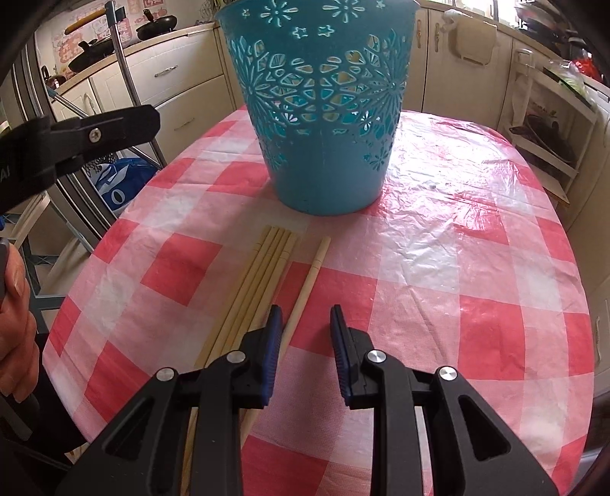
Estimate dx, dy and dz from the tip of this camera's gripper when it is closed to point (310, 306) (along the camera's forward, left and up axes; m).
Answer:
(0.007, -0.001, 0.007)

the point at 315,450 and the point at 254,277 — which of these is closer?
the point at 315,450

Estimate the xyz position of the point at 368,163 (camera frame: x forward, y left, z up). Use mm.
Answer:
(145, -41, 62)

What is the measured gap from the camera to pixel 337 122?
11.3cm

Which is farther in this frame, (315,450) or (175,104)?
(175,104)

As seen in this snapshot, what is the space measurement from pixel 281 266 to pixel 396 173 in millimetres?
145

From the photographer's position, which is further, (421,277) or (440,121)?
(440,121)

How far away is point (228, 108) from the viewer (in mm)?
1220

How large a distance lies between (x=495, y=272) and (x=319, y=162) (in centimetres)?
15.0

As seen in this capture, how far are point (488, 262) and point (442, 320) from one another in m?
0.067

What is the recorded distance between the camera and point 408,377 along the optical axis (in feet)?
0.217

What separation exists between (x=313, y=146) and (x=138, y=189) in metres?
0.695

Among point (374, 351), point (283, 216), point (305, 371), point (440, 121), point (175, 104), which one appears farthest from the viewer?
point (175, 104)

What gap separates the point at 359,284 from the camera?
0.143 meters

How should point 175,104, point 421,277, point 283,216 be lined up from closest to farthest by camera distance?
1. point 421,277
2. point 283,216
3. point 175,104

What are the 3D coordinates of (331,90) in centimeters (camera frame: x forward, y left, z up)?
(9.7, -1.3, 8.3)

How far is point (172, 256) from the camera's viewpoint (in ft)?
0.553

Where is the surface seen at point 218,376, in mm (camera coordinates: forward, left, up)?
(66, 29, -40)

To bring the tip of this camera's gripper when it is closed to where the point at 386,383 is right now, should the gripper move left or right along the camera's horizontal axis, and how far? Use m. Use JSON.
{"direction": "right", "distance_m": 0.024}

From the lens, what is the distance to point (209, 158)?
0.255 m

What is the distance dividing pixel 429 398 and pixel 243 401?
0.064m

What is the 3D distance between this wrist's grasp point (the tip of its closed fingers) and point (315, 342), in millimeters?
13

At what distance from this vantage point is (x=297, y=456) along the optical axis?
85 millimetres

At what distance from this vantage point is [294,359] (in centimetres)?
11.8

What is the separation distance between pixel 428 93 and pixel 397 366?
3.698 ft

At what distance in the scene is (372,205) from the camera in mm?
183

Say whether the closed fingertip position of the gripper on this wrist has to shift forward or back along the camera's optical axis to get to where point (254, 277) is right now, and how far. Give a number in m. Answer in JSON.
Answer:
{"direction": "forward", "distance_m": 0.022}
